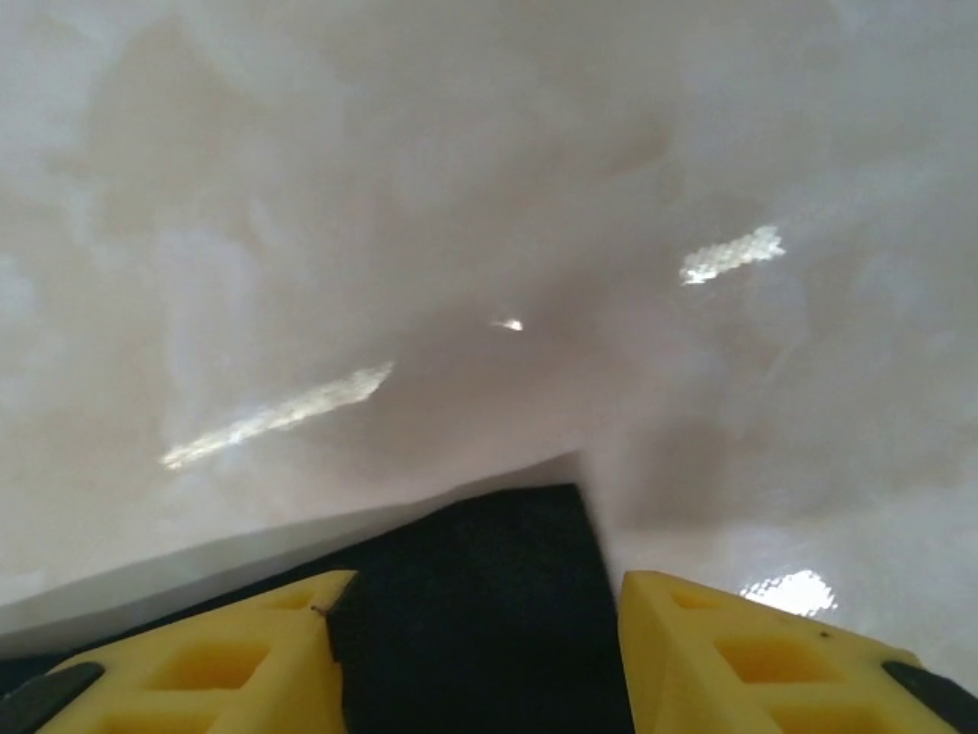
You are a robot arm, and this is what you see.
Operator: From where this photo was taken, how far away is the cloth at <489, 566>, in centimeters? Use a full sentence.
Robot: Looking through the camera, the cloth at <489, 566> is about 10.8cm away.
